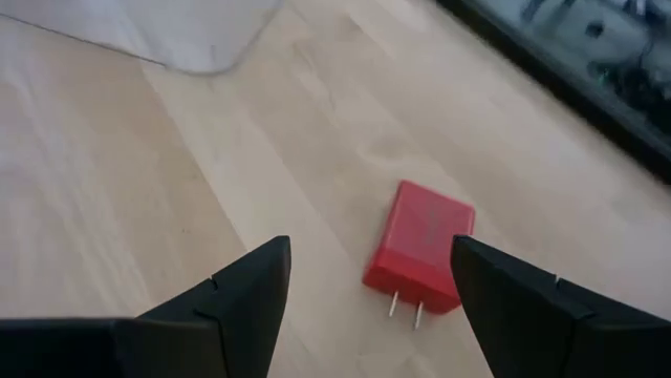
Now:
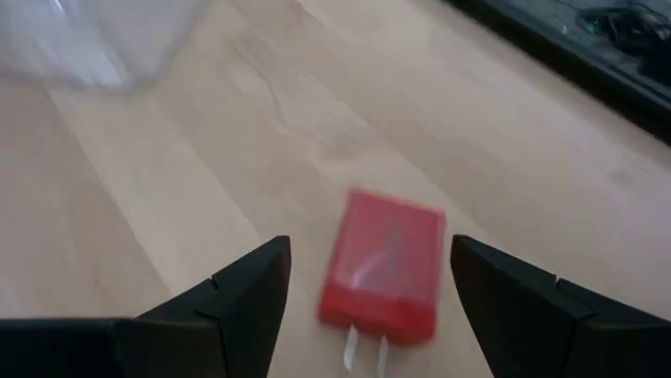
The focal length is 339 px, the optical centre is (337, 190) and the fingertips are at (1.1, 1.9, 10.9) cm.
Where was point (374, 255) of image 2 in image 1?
[416, 234]
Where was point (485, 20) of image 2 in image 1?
[508, 53]
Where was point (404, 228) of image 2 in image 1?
[440, 214]
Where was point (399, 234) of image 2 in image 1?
[437, 219]
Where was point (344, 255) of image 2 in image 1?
[392, 231]
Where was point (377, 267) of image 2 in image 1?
[419, 243]
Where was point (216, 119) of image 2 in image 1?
[282, 109]
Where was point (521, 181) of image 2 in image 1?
[533, 193]
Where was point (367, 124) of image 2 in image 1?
[404, 128]
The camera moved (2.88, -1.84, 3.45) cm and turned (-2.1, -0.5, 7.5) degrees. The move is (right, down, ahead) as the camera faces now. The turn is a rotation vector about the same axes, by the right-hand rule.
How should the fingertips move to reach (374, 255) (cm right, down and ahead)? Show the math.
Same point in image 1: (416, 234)
Lens distortion: small
With the camera's turn undone = (416, 234) rotated by (2.1, 0.5, -7.5) degrees = (423, 211)
Parallax in x = 423 − 374 = 49 px
Pixels from centre = 423 − 337 = 86 px
Depth = (focal length × move right − pixels from centre × move ahead) / parallax = (339 × 2.88 − 86 × 3.45) / 49 = (976.32 − 296.7) / 49 = 679.62 / 49 = 13.9 cm
Right of the camera = (x − centre x) × depth / focal length = (374 − 337) × 13.9 / 339 = 1.5 cm
Down from the camera = (y − centre y) × depth / focal length = (255 − 190) × 13.9 / 339 = 2.7 cm
From the fingertips = (right, down, depth) − fingertips = (1.5, 2.7, 13.9) − (1.1, 1.9, 10.9) = (0.4, 0.8, 3.0) cm
Between the fingers? no
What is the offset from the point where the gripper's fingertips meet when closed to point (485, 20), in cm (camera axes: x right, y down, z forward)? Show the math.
Same point in image 1: (508, 53)
Lens distortion: small
With the camera's turn undone = (508, 53) rotated by (2.1, 0.5, -7.5) degrees = (494, 16)
Parallax in x = 494 − 485 = 9 px, too small to triangulate
Depth ≈ 28.0 cm
Right of the camera ≈ 12.4 cm
Down from the camera ≈ -14.1 cm
From the fingertips = (right, down, depth) − fingertips = (12.4, -14.1, 28.0) − (1.1, 1.9, 10.9) = (11.3, -16.0, 17.1) cm
Between the fingers? no
